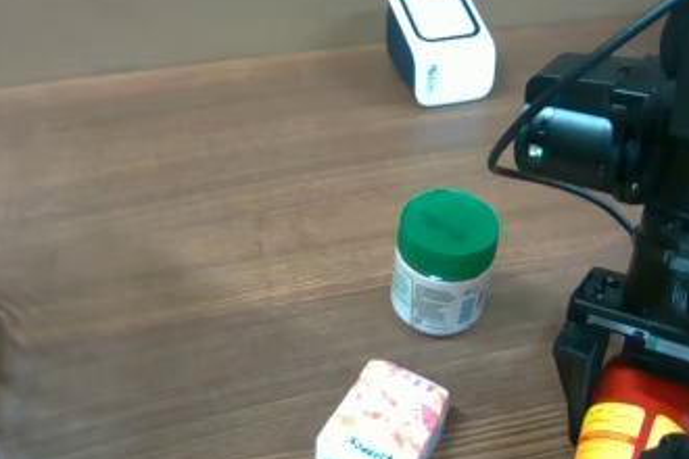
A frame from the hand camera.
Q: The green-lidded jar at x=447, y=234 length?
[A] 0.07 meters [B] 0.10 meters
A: [B]
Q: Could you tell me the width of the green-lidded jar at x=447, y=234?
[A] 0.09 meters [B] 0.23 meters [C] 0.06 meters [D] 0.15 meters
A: [C]
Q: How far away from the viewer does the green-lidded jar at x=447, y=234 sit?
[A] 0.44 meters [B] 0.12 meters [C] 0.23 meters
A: [A]
